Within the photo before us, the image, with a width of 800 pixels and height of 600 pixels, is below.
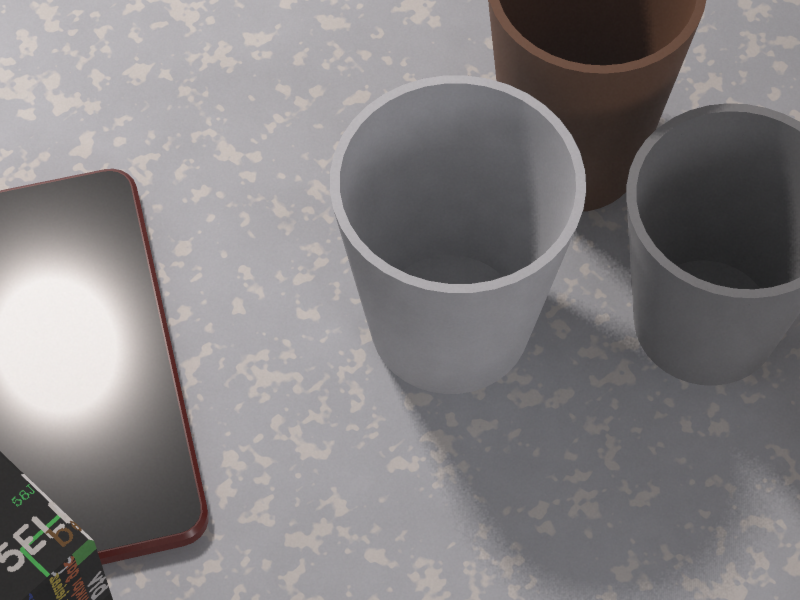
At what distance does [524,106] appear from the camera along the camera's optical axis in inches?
25.22

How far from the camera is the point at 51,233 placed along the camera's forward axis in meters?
0.71

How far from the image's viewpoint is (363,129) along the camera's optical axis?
638 mm

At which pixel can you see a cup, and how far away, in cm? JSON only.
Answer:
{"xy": [596, 93], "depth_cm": 64.6}

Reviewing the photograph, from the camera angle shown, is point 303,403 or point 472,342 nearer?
point 472,342

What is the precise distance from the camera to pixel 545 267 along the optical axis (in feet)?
2.02

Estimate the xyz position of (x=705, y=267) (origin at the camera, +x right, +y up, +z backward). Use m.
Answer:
(0.104, 0.011, -0.710)

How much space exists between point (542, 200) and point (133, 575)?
0.575ft

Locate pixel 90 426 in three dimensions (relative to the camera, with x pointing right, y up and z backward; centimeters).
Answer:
(-10.0, -4.1, -67.5)

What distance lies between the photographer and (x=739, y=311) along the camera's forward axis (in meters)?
0.63

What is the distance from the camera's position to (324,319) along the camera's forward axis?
27.72 inches

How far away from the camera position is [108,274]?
0.70 meters

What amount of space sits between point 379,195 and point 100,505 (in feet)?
0.43

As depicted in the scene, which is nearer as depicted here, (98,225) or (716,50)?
(98,225)

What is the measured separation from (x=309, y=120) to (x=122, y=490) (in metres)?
0.16

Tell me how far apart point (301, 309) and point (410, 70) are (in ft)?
0.34

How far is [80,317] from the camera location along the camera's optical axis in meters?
0.69

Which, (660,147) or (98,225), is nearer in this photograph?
(660,147)
